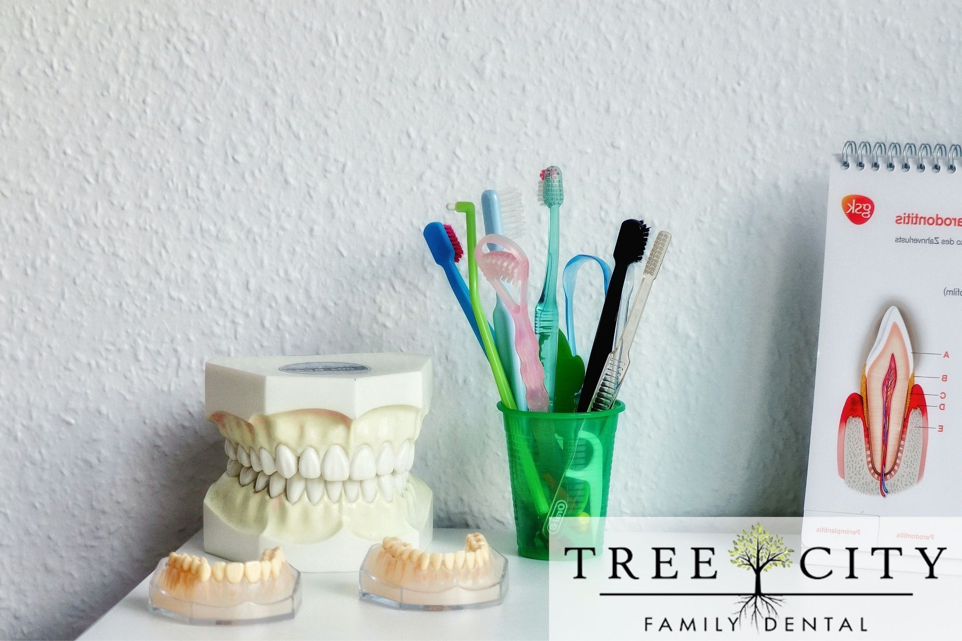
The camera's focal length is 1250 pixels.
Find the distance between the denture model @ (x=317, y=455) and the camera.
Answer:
59.4 cm
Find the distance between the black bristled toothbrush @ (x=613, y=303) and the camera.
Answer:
60.7 cm
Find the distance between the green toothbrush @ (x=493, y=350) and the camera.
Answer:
61.5 cm
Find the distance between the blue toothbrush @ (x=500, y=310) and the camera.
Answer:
61.2 cm
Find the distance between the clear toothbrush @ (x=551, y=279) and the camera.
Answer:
62.0 cm
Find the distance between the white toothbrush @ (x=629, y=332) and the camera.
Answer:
60.5 cm
